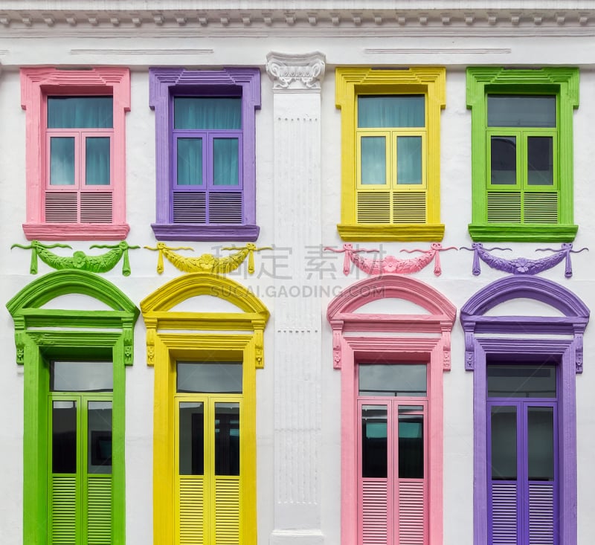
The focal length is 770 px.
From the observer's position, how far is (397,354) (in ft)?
34.9

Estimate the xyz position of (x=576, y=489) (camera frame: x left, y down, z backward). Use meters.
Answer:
(-3.76, 2.92, -10.33)

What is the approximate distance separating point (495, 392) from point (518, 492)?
1393 millimetres

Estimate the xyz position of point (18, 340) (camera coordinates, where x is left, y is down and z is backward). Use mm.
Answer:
(3824, 929, -10539)

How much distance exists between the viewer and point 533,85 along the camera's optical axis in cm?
1078

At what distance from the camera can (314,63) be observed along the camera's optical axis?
34.8 ft

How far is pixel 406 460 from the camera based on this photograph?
35.0ft

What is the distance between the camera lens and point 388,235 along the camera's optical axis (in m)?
10.6

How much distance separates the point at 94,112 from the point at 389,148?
4.29 m

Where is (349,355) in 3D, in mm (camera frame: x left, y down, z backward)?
(-718, 1131, -10516)

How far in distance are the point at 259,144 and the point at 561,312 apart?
478 cm

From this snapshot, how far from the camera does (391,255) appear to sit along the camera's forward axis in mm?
10648

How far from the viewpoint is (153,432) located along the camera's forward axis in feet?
34.4

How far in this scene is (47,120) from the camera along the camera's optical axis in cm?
1110

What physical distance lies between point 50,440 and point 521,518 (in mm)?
6624

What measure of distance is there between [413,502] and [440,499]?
0.42 m

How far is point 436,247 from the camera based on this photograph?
10594mm

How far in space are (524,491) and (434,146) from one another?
194 inches
